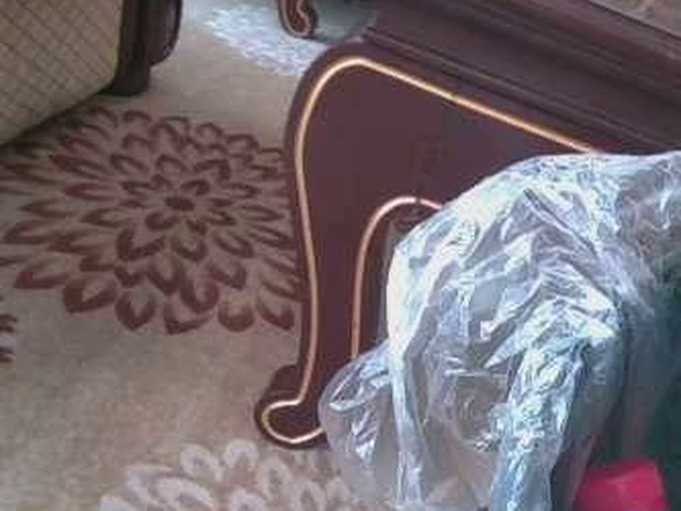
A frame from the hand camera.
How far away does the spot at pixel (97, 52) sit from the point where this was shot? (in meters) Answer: Approximately 1.240 meters.
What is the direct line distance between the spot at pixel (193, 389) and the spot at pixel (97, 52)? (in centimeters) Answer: I'd say 59.5 centimeters.
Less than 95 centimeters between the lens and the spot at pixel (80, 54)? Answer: Nope
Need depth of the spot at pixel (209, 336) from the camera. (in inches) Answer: I'd estimate 37.2 inches.
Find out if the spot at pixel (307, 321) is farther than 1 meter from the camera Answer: Nope
